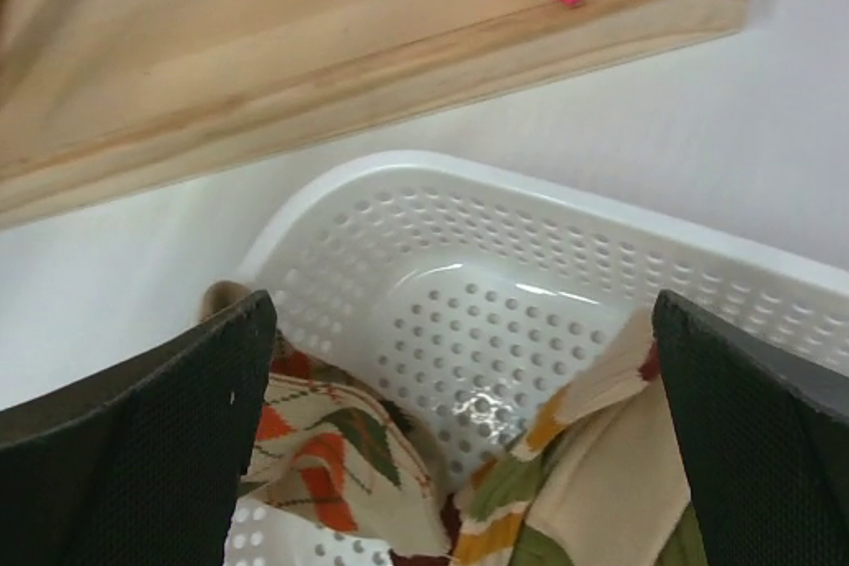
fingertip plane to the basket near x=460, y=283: 11.8 cm
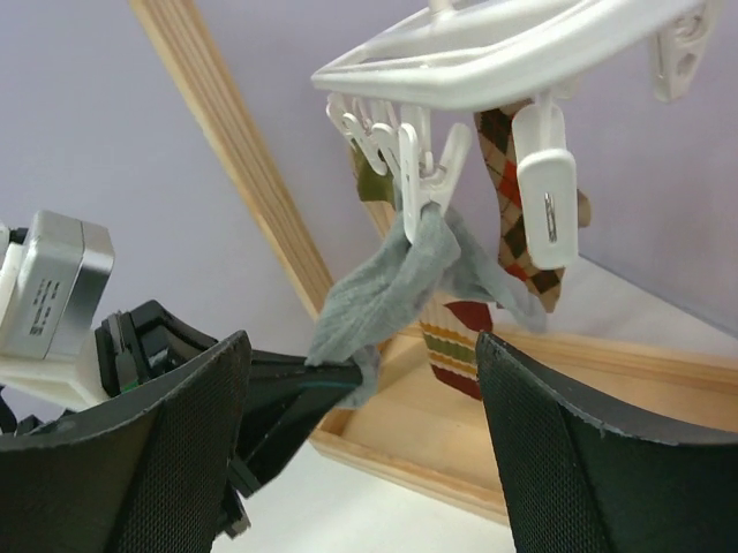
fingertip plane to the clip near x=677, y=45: 12.8 cm
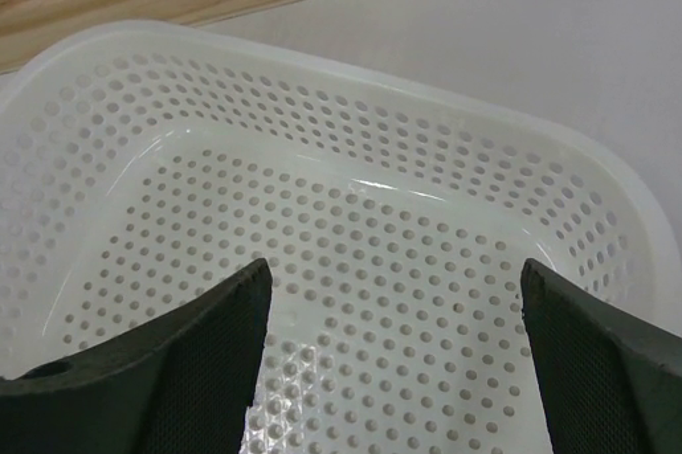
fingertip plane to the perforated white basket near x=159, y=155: 17.0 cm
